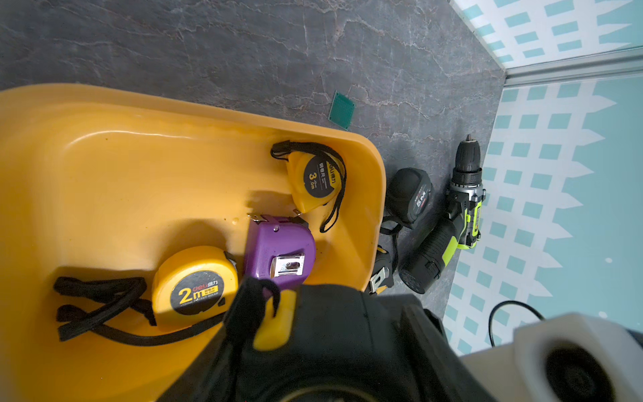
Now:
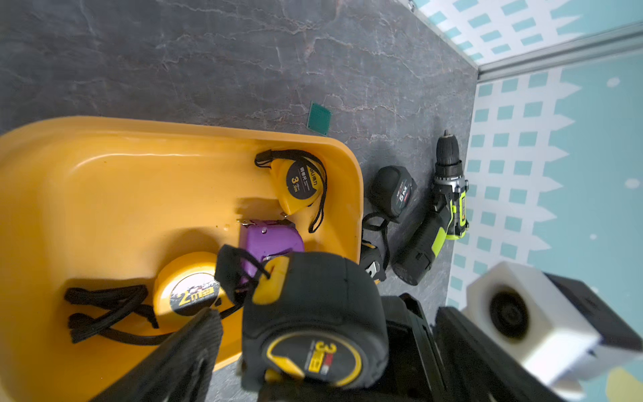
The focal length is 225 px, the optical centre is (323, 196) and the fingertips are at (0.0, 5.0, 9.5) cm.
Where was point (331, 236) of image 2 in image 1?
[344, 237]
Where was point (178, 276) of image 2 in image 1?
[181, 272]
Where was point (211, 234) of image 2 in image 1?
[218, 227]
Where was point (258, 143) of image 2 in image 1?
[276, 133]
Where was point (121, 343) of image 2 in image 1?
[115, 342]
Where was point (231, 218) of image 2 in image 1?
[241, 211]
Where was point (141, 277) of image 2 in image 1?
[140, 269]
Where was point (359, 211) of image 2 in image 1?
[379, 216]
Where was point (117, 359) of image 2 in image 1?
[110, 359]
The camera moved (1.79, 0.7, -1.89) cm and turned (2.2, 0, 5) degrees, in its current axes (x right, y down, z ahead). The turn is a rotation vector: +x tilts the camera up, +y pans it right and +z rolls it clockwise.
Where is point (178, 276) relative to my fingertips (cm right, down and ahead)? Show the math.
Match in image 1: (181, 272)
Lens distortion: small
Without the rotation = (181, 272) rotated by (-2.2, 0, -5) degrees = (187, 294)
Shift in y = 294 − 276 = 18 px
Pixels from centre = 294 − 196 = 98 px
Depth = (focal length × move down − pixels from centre × move ahead) / shift = (225 × 0.7 − 98 × (-1.89)) / 18 = (157.5 − (-185.22)) / 18 = 342.72 / 18 = 19.0 cm
Right of the camera ≈ -12.2 cm
Down from the camera ≈ 6.4 cm
From the fingertips = (right, down, depth) − fingertips = (-12.2, 6.4, 19.0) − (0.0, 5.0, 9.5) = (-12.2, 1.4, 9.5) cm
Between the fingers? no
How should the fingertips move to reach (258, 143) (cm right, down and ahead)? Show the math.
Match in image 1: (276, 133)
Lens distortion: small, but non-square pixels can throw off triangulation
Depth by eye ≈ 21.6 cm
Right of the camera ≈ -6.3 cm
Down from the camera ≈ -4.7 cm
From the fingertips = (right, down, depth) − fingertips = (-6.3, -4.7, 21.6) − (0.0, 5.0, 9.5) = (-6.3, -9.7, 12.1) cm
Between the fingers? no
